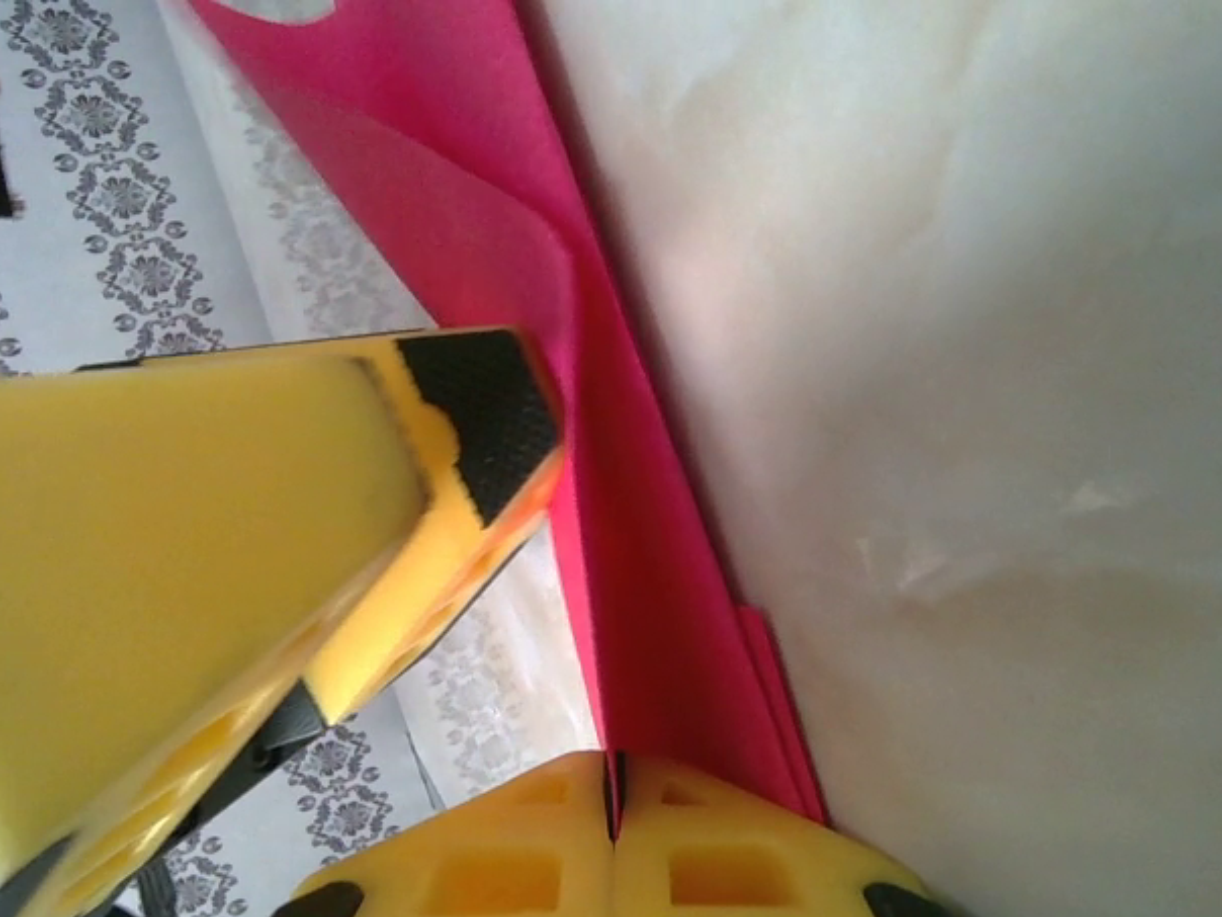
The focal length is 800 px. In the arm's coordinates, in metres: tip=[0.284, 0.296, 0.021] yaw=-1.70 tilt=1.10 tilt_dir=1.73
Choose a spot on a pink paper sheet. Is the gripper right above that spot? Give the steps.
Pink paper sheet: pixel (413, 100)
Going straight down, the gripper lands at: (699, 755)
Error right in the image ≈ -0.062 m
Error up in the image ≈ 0.061 m
Image right, in the arm's axes = (cos(yaw), sin(yaw)) = (cos(-1.70), sin(-1.70)) = (-0.129, -0.992)
Image up, in the arm's axes = (-sin(yaw), cos(yaw)) = (0.992, -0.129)
Move = error right × image right + error up × image up = -0.062 × (-0.129, -0.992) + 0.061 × (0.992, -0.129) = (0.069, 0.054) m
Goal = tip + move = (0.284, 0.296) + (0.069, 0.054) = (0.353, 0.350) m
Distance to move = √(0.069² + 0.054²) = 0.088 m
Lined up (within 0.02 m)? 0.088 ≥ 0.02, so no
